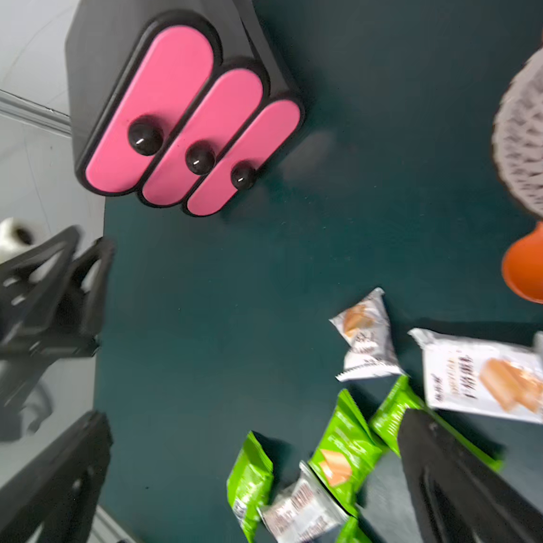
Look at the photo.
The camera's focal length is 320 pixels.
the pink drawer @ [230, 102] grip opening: 4.7 cm
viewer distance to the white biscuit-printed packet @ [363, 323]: 25.7 cm
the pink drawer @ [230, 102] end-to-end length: 18.0 cm
